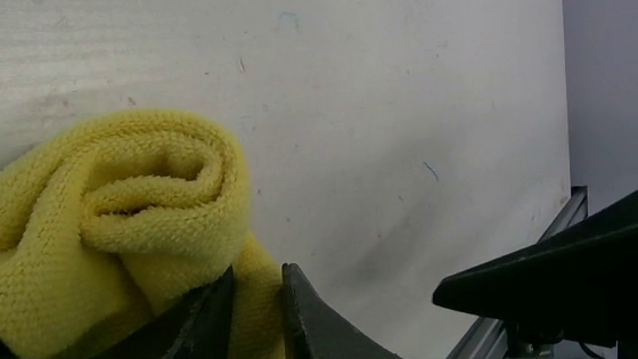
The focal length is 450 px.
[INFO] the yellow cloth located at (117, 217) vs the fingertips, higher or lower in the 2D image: higher
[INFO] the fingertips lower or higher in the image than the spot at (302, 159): lower
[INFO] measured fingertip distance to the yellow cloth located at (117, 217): 0.056 m
